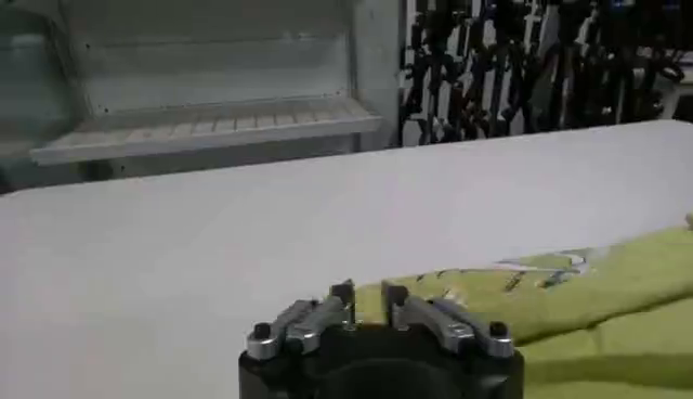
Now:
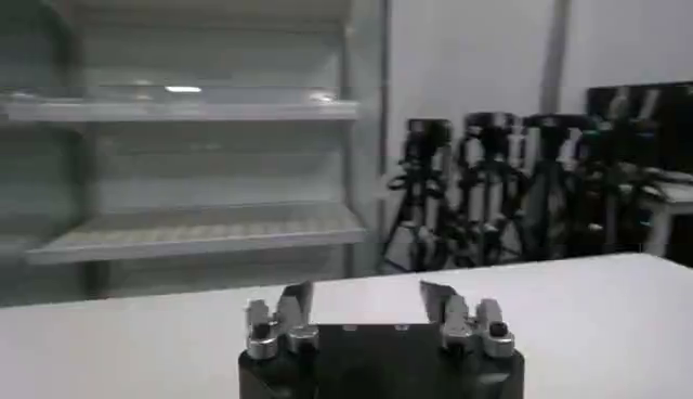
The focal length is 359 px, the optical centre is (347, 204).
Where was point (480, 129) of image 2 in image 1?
[495, 7]
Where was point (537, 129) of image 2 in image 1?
[556, 8]
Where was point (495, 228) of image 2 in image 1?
[504, 118]
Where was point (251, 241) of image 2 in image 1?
[264, 133]
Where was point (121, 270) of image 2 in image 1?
[127, 175]
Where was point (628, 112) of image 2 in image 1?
out of view
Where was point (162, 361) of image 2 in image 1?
[225, 220]
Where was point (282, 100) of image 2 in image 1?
out of view
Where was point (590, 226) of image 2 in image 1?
[603, 109]
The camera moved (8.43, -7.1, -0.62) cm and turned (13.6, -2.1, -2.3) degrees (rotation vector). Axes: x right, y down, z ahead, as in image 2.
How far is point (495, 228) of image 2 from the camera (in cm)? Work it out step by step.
Match in image 1: (504, 118)
Lens distortion: small
With the camera's turn undone = (504, 118) rotated by (-13.6, 2.1, 2.3) degrees = (517, 211)
Shift in x = 517 - 495 = 22 px
Pixels from centre = 517 - 347 = 170 px
Depth = (focal length * move right - pixels from centre * move ahead) / shift = (359 * 8.43 - 170 * (-0.62)) / 22 = (3026.37 - (-105.4)) / 22 = 3131.77 / 22 = 142.4 cm
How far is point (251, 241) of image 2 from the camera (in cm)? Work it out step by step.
Match in image 1: (264, 133)
Lens distortion: small
With the camera's turn undone = (264, 133) rotated by (-13.6, 2.1, 2.3) degrees = (280, 216)
Shift in x = 280 - 251 = 29 px
Pixels from centre = 280 - 347 = -67 px
Depth = (focal length * move right - pixels from centre * move ahead) / shift = (359 * 8.43 - (-67) * (-0.62)) / 29 = (3026.37 - 41.54) / 29 = 2984.83 / 29 = 102.9 cm
